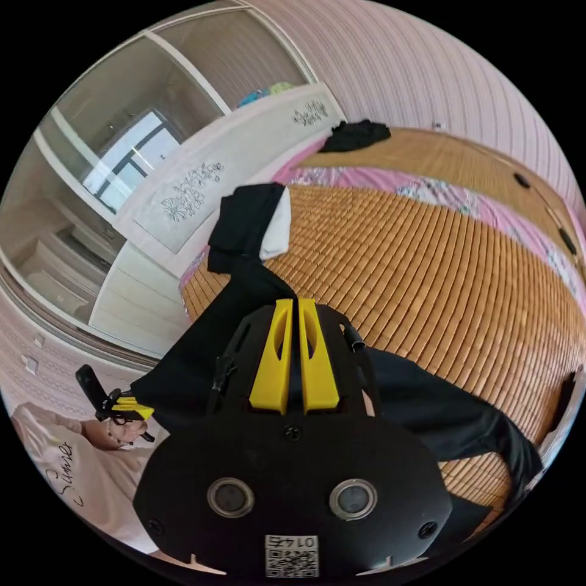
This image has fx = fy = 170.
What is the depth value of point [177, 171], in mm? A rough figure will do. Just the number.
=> 676
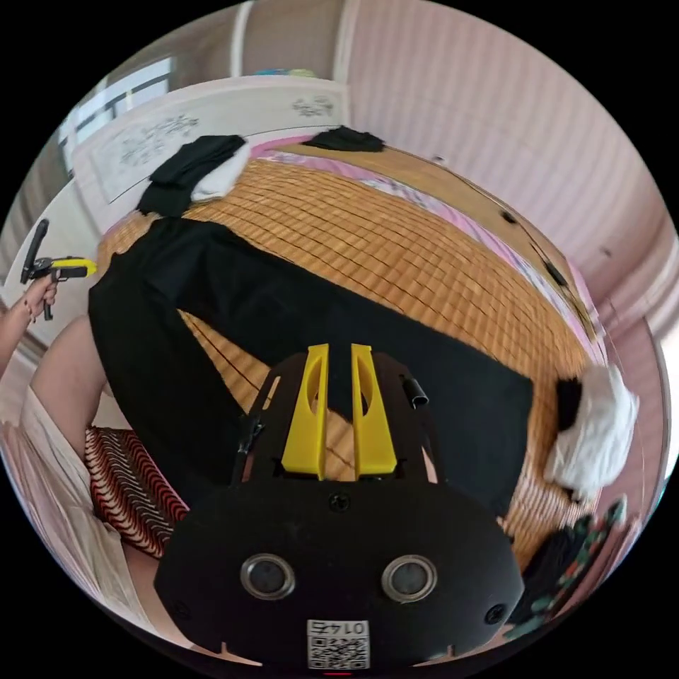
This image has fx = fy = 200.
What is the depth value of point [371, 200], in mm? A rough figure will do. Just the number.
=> 494
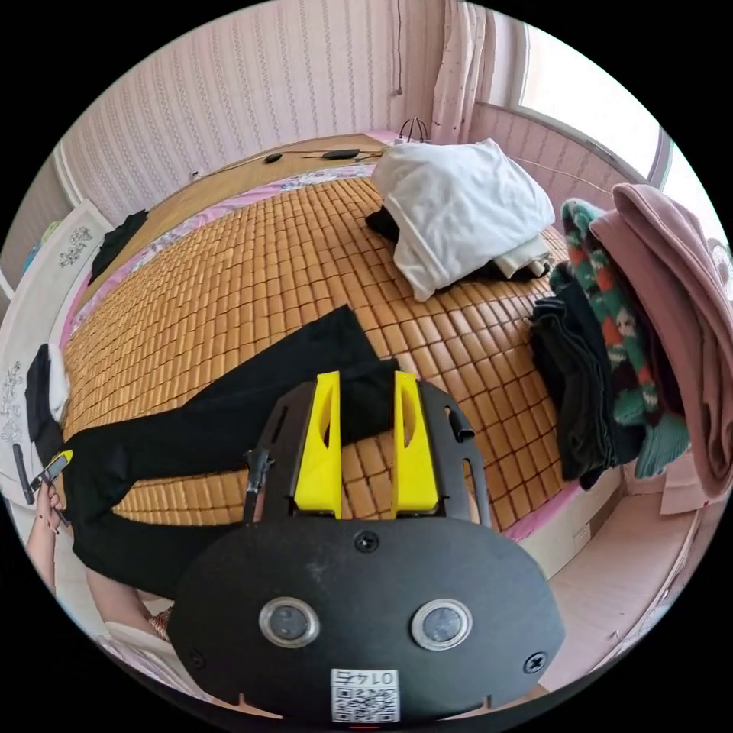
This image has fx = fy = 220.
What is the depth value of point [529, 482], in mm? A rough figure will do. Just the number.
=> 208
